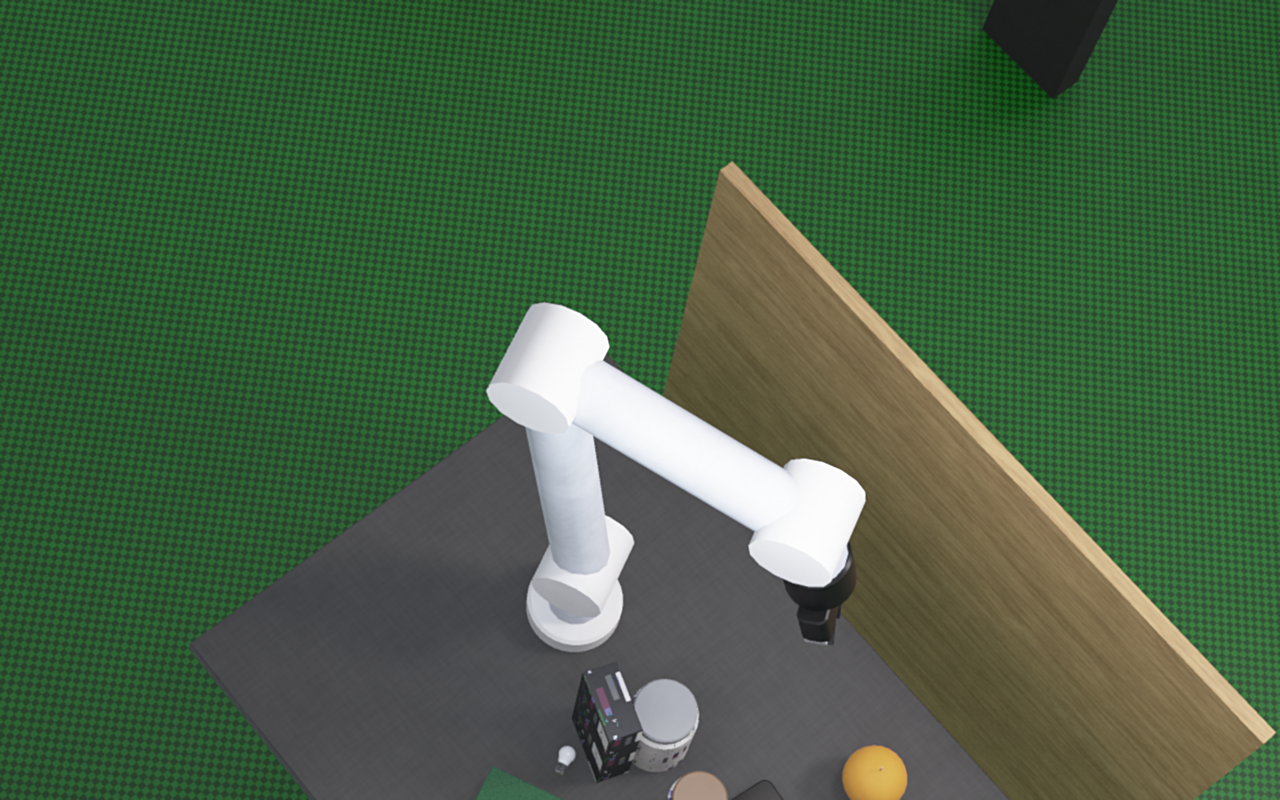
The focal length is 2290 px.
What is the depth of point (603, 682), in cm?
253.0
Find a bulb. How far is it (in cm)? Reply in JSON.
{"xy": [564, 759], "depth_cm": 265.4}
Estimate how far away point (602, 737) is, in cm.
253.3
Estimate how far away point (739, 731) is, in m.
2.705
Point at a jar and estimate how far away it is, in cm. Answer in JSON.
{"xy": [664, 724], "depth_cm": 257.2}
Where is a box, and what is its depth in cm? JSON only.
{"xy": [606, 722], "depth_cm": 251.1}
